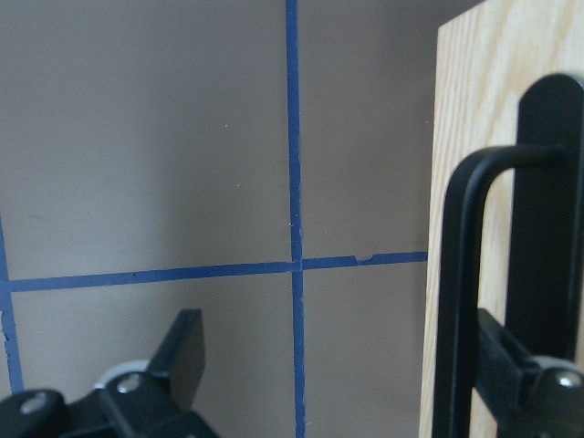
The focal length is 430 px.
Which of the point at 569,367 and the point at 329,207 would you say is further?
the point at 329,207

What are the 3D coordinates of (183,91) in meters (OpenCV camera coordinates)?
(-0.091, -0.099, 0.335)

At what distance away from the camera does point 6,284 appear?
33.7cm

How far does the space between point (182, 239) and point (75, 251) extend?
0.275ft

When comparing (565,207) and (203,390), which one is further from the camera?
(203,390)

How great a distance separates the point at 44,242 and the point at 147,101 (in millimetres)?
138

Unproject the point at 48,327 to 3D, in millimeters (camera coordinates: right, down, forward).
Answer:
(-205, 89, 347)

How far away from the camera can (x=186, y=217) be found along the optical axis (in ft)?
1.15

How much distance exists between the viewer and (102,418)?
9.3cm

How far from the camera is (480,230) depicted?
0.410ft

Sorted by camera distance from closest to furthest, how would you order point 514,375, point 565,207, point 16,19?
1. point 514,375
2. point 565,207
3. point 16,19

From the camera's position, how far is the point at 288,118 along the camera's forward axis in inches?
13.80

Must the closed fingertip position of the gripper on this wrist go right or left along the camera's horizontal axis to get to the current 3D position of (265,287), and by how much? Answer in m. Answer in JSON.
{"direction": "left", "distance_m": 0.041}

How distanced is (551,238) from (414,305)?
0.26 metres

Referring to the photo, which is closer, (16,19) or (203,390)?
(16,19)

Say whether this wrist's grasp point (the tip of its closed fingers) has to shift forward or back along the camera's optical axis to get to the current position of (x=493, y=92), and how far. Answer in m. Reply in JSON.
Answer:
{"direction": "forward", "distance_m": 0.034}

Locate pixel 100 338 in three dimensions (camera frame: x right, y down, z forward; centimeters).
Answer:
(-16.6, 10.1, 35.6)

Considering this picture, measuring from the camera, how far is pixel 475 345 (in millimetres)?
129

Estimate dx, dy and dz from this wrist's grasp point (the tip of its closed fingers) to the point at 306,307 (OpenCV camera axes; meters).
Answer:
(-0.006, 0.041, 0.220)

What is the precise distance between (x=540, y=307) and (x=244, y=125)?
0.845 feet

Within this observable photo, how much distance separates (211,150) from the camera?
34.5 cm

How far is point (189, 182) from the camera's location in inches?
13.64

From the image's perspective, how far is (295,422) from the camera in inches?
15.59

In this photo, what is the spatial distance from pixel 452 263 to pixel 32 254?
331 mm

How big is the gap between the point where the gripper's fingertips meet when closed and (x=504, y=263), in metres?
0.08

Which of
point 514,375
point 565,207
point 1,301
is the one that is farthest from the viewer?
point 1,301

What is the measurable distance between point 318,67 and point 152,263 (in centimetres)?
21.0
